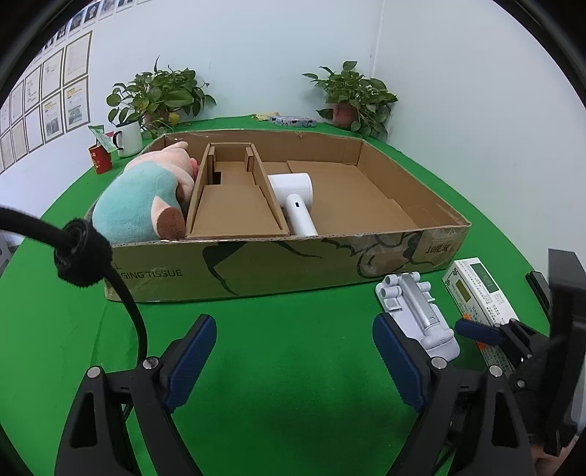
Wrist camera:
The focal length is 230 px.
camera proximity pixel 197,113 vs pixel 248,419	pixel 248,419
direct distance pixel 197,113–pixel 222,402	1.181 metres
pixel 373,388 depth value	0.150 metres
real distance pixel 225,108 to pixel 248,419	1.237 metres
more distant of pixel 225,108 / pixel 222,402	pixel 225,108
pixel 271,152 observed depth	0.440 metres
